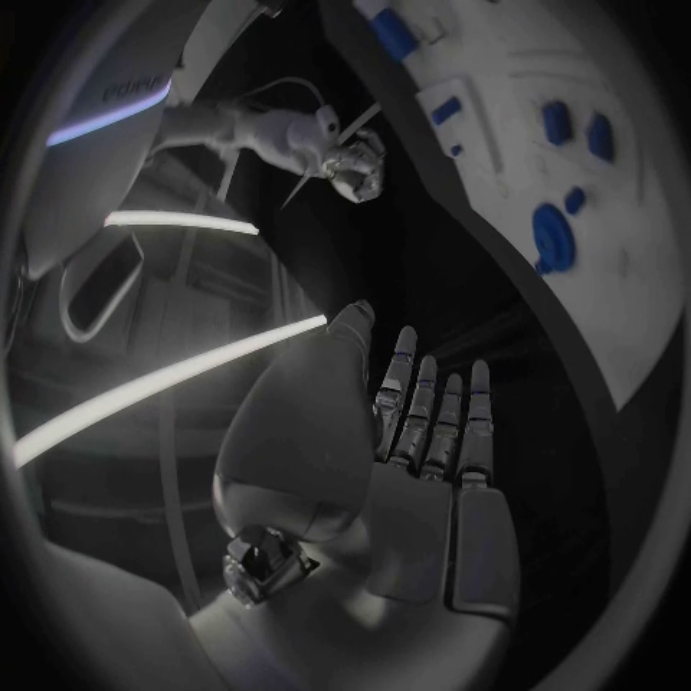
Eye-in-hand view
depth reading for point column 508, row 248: 24.7cm.
